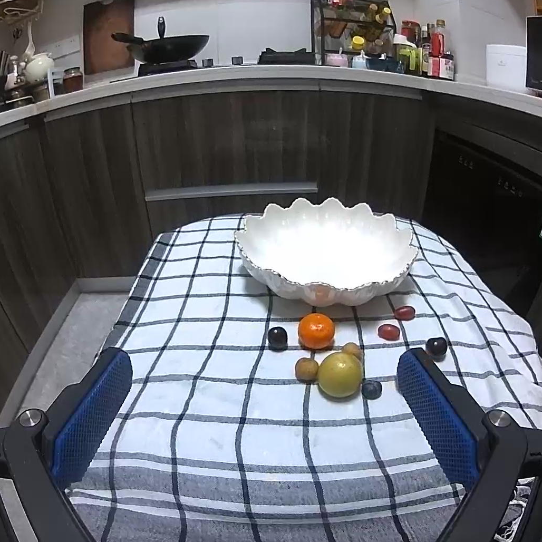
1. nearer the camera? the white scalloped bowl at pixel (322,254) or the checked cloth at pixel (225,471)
The checked cloth
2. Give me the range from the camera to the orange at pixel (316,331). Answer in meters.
Roughly 0.366 meters
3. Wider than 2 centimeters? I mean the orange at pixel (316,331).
Yes
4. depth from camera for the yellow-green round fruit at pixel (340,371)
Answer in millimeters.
Roughly 300 millimeters
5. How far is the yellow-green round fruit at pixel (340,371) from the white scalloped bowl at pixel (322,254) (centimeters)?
Roughly 28.4 centimeters
